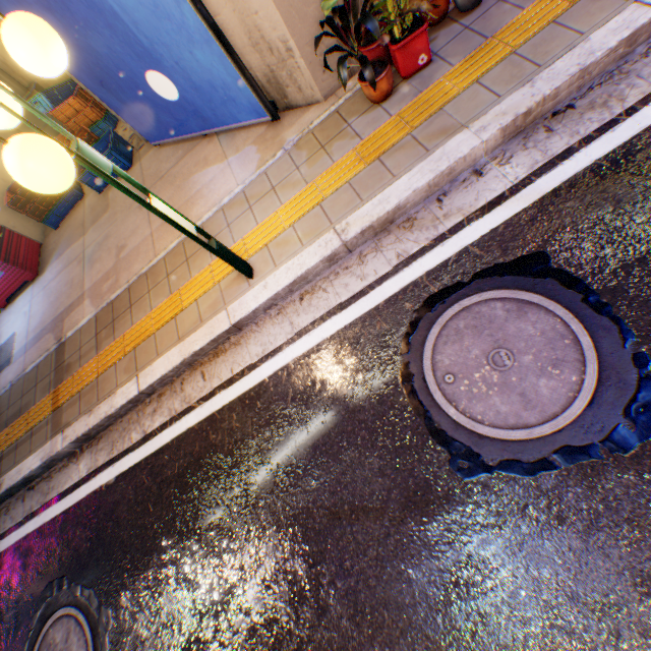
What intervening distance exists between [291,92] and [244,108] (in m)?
0.61

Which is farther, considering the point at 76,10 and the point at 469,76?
the point at 76,10

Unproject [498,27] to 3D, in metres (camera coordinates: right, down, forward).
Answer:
(1.57, -2.69, 2.94)

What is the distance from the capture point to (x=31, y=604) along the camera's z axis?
11.9 feet

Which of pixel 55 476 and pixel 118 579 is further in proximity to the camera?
pixel 55 476

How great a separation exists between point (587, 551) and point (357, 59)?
3976mm

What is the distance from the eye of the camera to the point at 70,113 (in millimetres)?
6406

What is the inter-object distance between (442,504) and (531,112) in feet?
9.93

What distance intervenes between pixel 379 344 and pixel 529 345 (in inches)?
41.5

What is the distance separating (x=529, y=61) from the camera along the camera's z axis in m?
2.68

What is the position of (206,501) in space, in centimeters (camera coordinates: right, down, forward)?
(-109, 162, 298)

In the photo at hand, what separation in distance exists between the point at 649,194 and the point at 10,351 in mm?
8357

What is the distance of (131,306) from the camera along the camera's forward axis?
13.9 feet

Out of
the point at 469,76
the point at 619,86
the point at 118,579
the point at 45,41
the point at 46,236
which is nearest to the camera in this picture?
the point at 45,41

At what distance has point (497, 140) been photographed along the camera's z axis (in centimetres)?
269

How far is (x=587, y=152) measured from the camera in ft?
7.99

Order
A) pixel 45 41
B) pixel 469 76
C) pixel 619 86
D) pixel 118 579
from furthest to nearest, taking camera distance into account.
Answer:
pixel 118 579 > pixel 469 76 > pixel 619 86 > pixel 45 41

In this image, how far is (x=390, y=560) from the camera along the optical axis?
2.17 metres

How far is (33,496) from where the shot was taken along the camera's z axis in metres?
4.23

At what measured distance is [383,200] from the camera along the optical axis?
290 cm

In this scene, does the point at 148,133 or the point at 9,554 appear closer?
the point at 9,554

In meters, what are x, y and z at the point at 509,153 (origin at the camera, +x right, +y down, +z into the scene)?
(1.53, -1.43, 2.71)

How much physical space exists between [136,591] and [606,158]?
5323 mm
